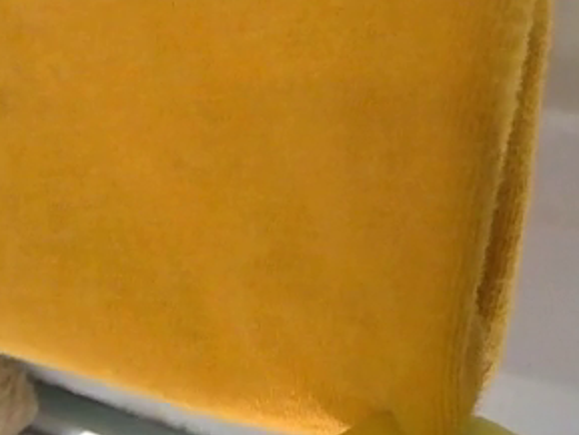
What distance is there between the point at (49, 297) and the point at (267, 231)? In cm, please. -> 4 cm
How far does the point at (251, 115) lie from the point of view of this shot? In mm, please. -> 111 mm
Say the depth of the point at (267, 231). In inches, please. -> 4 in
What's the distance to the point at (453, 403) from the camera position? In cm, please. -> 9 cm
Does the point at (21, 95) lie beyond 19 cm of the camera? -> no
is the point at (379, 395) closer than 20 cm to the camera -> yes
